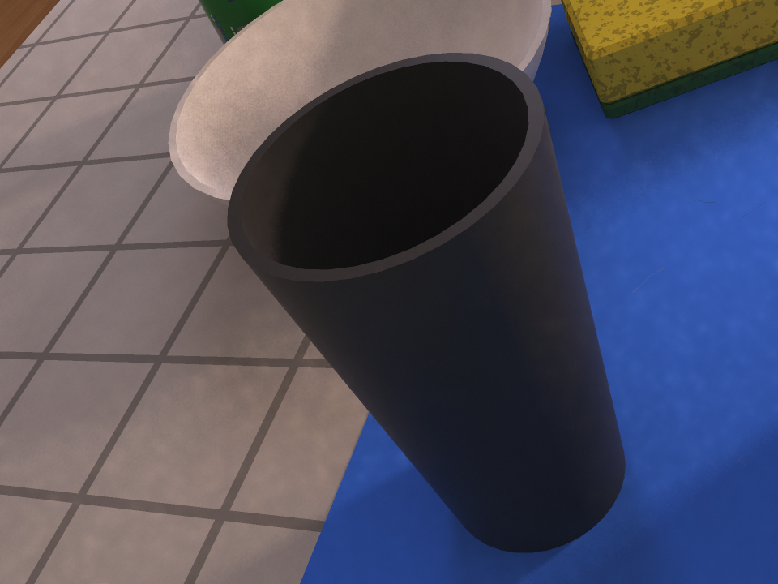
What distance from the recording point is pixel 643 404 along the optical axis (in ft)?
0.938

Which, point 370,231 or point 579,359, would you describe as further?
point 370,231

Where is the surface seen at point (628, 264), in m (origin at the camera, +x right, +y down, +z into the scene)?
(0.072, -0.008, 0.323)

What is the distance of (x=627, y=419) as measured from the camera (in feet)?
0.933

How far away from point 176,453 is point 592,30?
196mm

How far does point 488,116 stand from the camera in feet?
0.762

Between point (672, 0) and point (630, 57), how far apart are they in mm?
25

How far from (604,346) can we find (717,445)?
48mm

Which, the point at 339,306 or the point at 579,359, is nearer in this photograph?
the point at 339,306

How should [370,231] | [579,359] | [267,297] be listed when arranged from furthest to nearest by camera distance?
[267,297] > [370,231] > [579,359]

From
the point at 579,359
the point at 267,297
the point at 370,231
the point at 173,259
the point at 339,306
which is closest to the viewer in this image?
the point at 339,306

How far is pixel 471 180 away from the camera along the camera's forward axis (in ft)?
0.818

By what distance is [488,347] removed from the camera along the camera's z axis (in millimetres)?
209

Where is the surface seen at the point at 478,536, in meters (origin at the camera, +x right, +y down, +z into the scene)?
(0.023, 0.061, 0.272)

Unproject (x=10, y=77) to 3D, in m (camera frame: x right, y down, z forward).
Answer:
(-0.212, -0.120, 0.606)

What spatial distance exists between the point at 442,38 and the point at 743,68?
0.120 meters

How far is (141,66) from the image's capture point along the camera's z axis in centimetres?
55.0

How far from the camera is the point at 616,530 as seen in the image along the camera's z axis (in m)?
0.263

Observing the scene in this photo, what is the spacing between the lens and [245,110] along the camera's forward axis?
1.407 ft

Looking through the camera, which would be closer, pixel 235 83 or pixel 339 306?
pixel 339 306

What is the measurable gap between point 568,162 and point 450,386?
17.2cm

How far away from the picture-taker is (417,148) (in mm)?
247

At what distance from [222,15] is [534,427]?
0.281 metres
